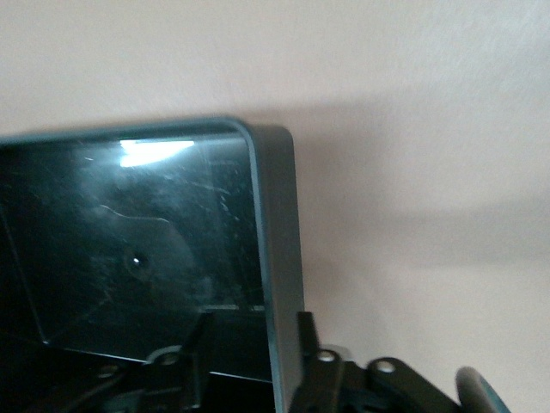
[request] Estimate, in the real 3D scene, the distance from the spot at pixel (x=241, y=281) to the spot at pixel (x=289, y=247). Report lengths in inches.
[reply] Estimated: 3.3 in.
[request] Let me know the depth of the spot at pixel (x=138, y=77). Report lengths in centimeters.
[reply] 26.5 cm from the camera.
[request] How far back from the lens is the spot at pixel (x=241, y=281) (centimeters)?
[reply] Approximately 27.1 cm.
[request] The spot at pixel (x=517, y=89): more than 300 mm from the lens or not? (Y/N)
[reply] N.
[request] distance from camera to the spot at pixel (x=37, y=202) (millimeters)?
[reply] I'd estimate 311 mm.
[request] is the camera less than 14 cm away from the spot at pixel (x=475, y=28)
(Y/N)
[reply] N.
